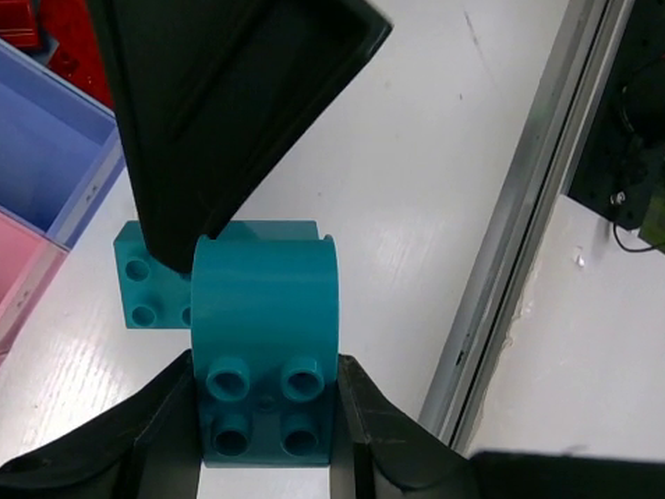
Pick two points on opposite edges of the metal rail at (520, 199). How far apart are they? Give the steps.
Physical span ~ 4.6 cm
Edges: (499, 192), (551, 211)
Span in the image = sqrt((551 - 499)**2 + (211 - 192)**2) = 55 px
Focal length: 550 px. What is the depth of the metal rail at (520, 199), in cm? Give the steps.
Depth = focal length * physical span / span in the image = 550 * 4.6 / 55 = 46.0 cm
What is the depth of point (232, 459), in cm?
13.2
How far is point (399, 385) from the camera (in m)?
0.411
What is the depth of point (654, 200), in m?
0.462
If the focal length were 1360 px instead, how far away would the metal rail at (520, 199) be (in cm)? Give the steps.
Depth = focal length * physical span / span in the image = 1360 * 4.6 / 55 = 113.7 cm
